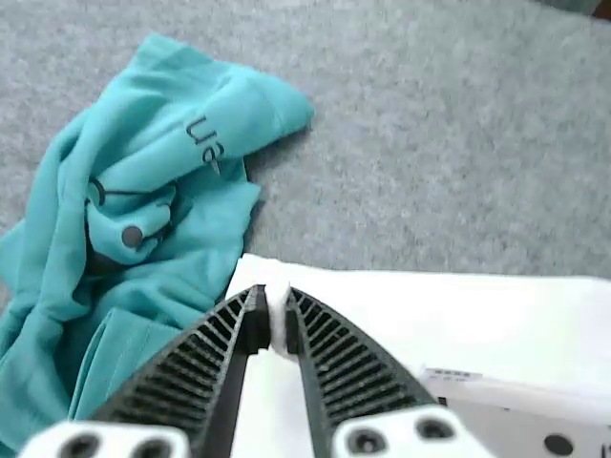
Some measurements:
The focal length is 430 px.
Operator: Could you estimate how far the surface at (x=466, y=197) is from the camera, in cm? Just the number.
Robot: 23.7
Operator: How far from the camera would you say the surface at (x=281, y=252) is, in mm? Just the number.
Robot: 228
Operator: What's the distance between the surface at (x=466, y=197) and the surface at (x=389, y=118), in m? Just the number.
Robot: 0.066
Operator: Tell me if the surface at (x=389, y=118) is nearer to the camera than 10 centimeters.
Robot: no
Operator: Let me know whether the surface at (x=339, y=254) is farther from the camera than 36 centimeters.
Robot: no
